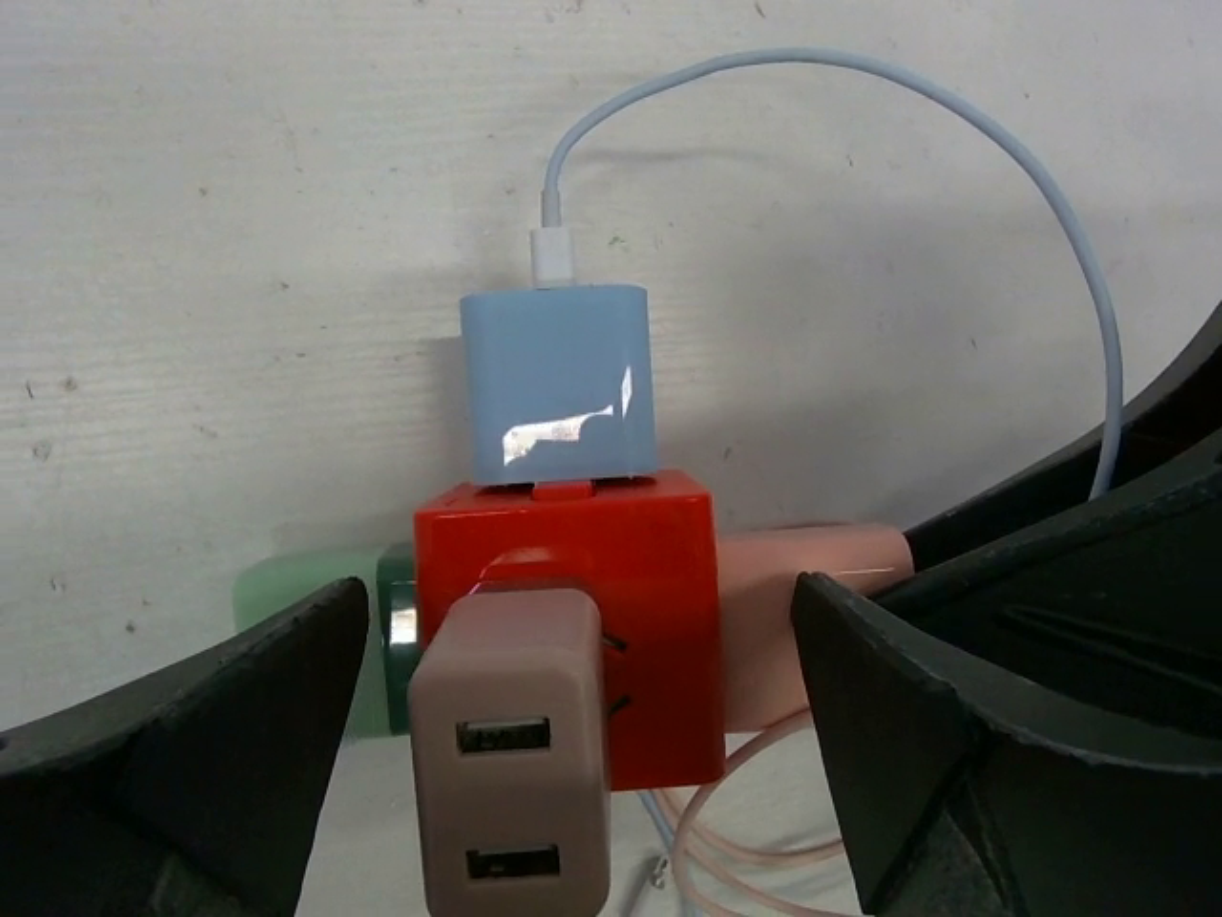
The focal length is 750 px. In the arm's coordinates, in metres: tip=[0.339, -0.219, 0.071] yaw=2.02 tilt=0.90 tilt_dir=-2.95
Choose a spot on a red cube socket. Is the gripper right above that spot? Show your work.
Red cube socket: at (631, 543)
Spot straight below the gripper: (582, 587)
Gap right in the image ≈ 0.006 m
Gap up in the image ≈ 0.009 m
Image right, in the arm's axes = (cos(yaw), sin(yaw)) = (cos(2.02), sin(2.02)) = (-0.434, 0.901)
Image up, in the arm's axes = (-sin(yaw), cos(yaw)) = (-0.901, -0.434)
Move = gap right × image right + gap up × image up = 0.006 × (-0.434, 0.901) + 0.009 × (-0.901, -0.434) = (-0.011, 0.002) m
New position = tip + move = (0.339, -0.219) + (-0.011, 0.002) = (0.328, -0.217) m
Length of the move = √((-0.011)² + 0.002²) = 0.011 m
Lined up (within 0.02 m)? 0.011 < 0.02, so yes
